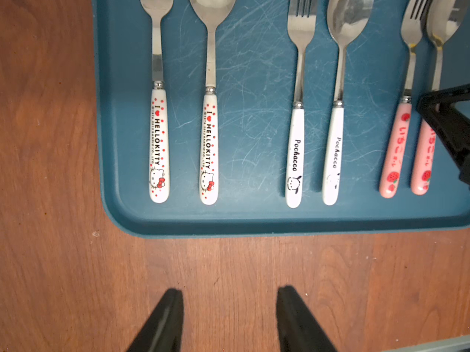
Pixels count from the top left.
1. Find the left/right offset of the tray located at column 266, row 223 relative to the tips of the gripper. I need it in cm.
Right by 2.9 centimetres.
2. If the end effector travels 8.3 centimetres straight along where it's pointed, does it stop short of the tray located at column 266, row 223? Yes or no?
Yes.
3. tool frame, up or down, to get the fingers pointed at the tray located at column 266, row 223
Down.
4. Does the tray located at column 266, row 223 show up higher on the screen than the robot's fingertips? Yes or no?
Yes.
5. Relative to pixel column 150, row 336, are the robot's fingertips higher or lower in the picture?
Higher.
